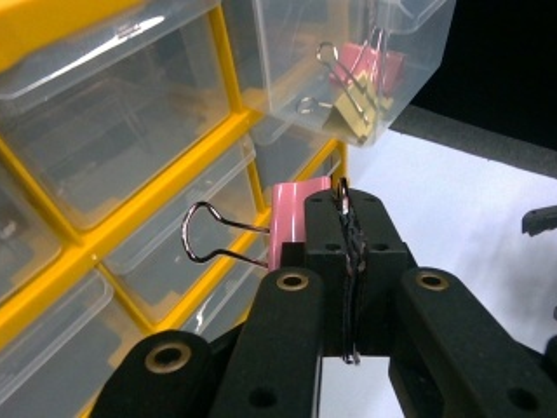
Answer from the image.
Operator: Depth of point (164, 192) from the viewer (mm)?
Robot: Somewhere near 210 millimetres.
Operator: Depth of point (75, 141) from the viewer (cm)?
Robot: 16.6 centimetres, roughly.
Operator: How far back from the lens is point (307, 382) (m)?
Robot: Its depth is about 0.051 metres.
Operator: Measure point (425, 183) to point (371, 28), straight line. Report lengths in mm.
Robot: About 354 millimetres apart.
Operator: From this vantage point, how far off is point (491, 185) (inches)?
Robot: Close to 18.2 inches.
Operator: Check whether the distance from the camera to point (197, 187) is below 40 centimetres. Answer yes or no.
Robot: Yes
